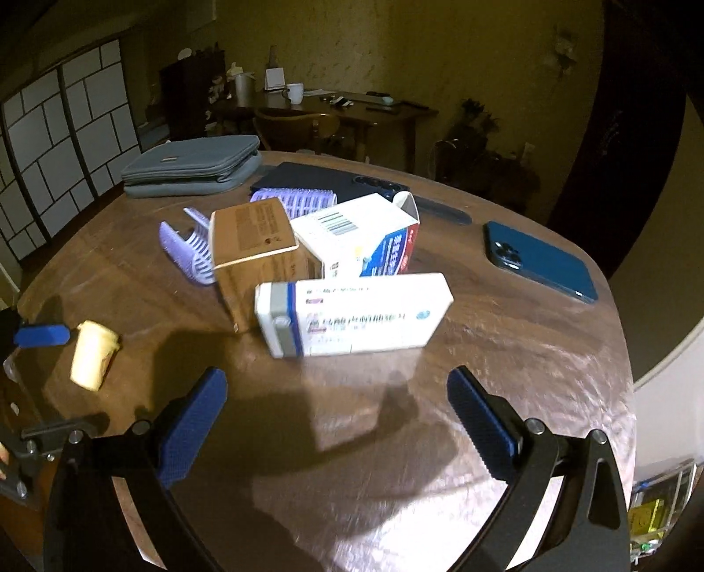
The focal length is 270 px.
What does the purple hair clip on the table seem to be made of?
It seems to be made of plastic.
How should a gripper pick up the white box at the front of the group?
Grip it gently by opposite sides so the thin carton isn't crushed, and avoid knocking the boxes behind it.
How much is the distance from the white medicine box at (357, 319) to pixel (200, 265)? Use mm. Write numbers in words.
one hundred twelve millimetres
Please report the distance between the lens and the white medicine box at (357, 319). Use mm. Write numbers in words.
one hundred twenty-six millimetres
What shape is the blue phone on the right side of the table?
A flat rectangle with rounded corners
